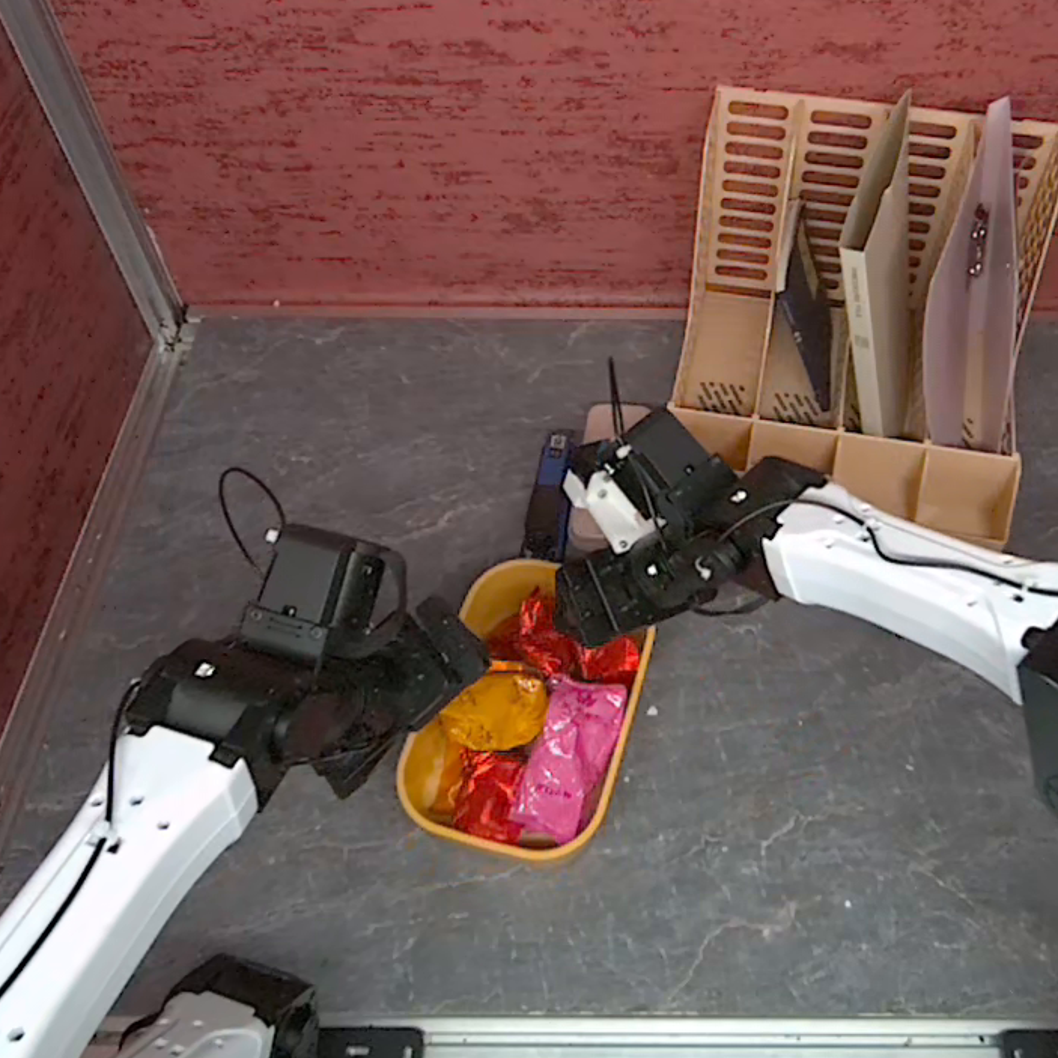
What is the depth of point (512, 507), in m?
1.06
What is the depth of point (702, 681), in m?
0.96
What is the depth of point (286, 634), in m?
0.61
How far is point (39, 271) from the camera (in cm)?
102.8
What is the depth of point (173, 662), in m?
0.56
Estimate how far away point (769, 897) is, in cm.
84.3
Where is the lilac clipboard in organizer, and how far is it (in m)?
(971, 315), 1.192 m
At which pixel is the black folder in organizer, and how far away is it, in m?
(811, 315), 1.039 m
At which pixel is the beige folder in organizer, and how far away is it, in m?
(873, 247), 0.866 m
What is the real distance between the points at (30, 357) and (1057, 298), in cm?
108.1
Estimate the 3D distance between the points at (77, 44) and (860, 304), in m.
0.76
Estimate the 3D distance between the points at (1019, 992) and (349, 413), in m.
0.80
